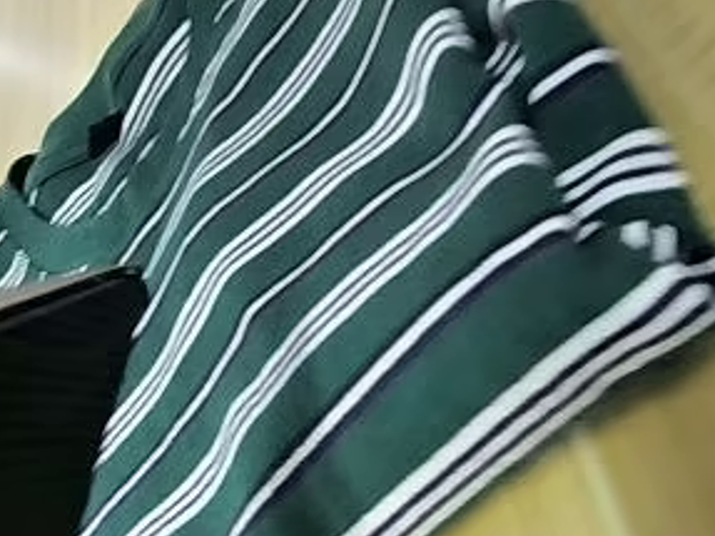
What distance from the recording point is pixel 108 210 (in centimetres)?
27.5

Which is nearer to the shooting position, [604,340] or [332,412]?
[604,340]

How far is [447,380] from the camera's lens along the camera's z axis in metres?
0.134

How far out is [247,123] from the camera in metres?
0.209

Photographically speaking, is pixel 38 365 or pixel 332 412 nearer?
pixel 38 365

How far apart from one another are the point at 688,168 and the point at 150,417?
0.148m

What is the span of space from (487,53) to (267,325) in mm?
77

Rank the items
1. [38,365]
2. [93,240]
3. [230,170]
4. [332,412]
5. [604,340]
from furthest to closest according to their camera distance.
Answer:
1. [93,240]
2. [230,170]
3. [332,412]
4. [604,340]
5. [38,365]

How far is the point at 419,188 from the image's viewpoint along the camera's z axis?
0.150 metres

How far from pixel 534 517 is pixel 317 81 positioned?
4.48 inches

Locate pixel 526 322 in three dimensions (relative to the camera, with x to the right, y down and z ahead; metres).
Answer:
(0.028, 0.009, 0.123)

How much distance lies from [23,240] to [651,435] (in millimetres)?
262

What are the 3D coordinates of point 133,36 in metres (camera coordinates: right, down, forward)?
(-0.084, -0.087, 0.287)

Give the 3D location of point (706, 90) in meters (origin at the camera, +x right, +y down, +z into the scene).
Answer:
(0.061, -0.031, 0.123)

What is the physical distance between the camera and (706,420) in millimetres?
114

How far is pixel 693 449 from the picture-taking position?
11.5 centimetres

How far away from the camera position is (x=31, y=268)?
11.97 inches

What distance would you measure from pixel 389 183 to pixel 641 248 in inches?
2.34

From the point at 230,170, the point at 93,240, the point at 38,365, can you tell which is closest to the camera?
the point at 38,365

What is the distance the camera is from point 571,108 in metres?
0.132

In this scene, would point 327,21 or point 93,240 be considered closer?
point 327,21

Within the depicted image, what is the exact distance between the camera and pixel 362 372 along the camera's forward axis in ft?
0.485

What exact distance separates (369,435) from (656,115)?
7.9cm
